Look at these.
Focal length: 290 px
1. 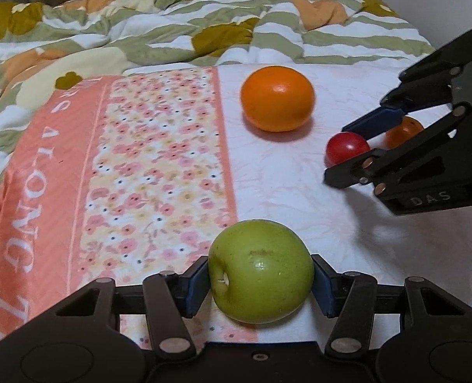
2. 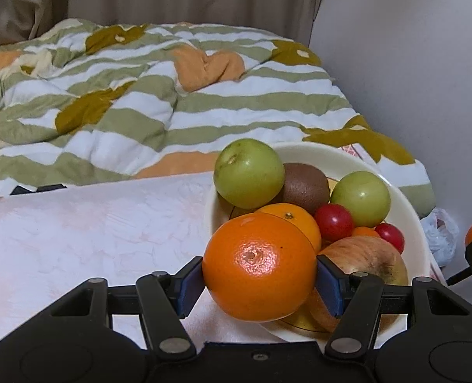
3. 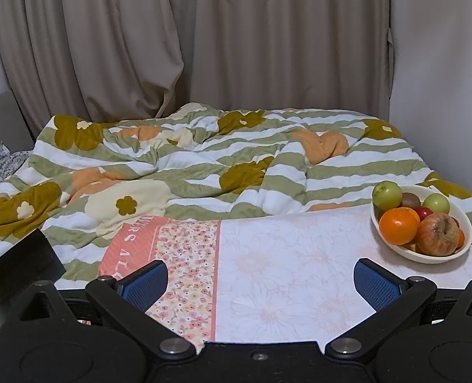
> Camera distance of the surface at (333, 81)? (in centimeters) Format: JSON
{"estimate_cm": 146.7}
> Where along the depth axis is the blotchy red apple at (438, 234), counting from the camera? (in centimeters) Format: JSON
{"estimate_cm": 34.2}
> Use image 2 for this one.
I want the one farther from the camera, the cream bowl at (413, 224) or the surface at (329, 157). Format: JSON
{"estimate": "surface at (329, 157)"}
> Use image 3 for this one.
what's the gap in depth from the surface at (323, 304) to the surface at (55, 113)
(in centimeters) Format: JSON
{"estimate_cm": 102.6}
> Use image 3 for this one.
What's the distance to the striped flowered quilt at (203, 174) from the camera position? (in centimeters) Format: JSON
{"estimate_cm": 95.5}
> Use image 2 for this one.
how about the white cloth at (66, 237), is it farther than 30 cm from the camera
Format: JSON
{"estimate": false}
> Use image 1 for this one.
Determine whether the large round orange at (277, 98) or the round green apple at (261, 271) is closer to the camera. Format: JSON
{"estimate": "round green apple"}
